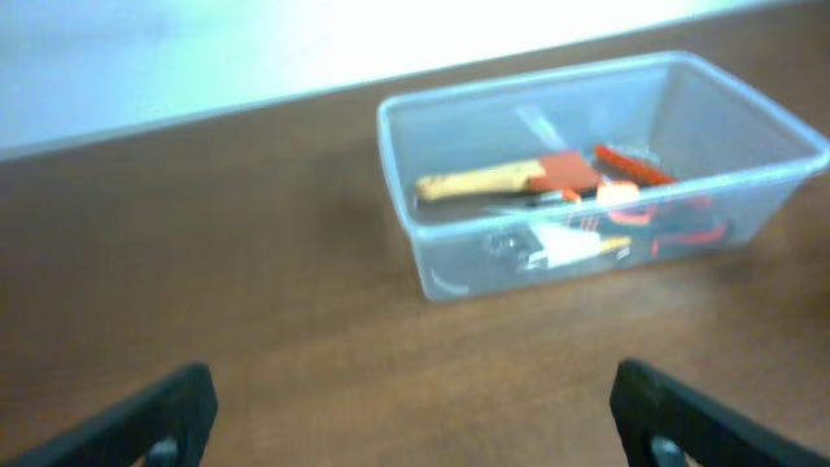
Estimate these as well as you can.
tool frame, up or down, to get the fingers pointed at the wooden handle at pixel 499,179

down

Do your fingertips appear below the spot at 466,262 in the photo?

yes

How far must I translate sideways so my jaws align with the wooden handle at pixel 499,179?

right: 8.3 cm

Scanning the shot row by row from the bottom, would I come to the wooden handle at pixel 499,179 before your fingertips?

no

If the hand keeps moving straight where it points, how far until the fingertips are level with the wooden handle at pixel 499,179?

about 33.2 cm

